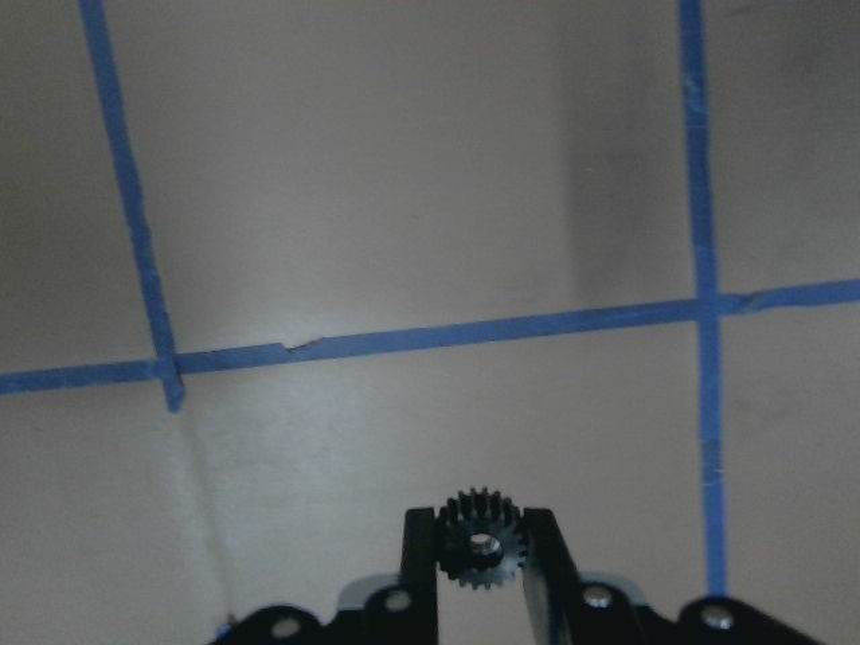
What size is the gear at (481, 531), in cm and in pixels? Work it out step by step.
Real size ≈ 2.1 cm
Edge pixels: (481, 491), (481, 585)
Size in the image = 585 - 491 = 94 px
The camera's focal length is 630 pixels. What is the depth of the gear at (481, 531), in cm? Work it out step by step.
Distance = focal length * real size / size in the image = 630 * 2.1 / 94 = 14.1 cm
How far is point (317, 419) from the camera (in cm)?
29.3
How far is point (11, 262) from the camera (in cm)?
28.1
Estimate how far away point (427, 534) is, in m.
0.138
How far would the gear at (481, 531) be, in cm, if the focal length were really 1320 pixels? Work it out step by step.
Distance = focal length * real size / size in the image = 1320 * 2.1 / 94 = 29.5 cm
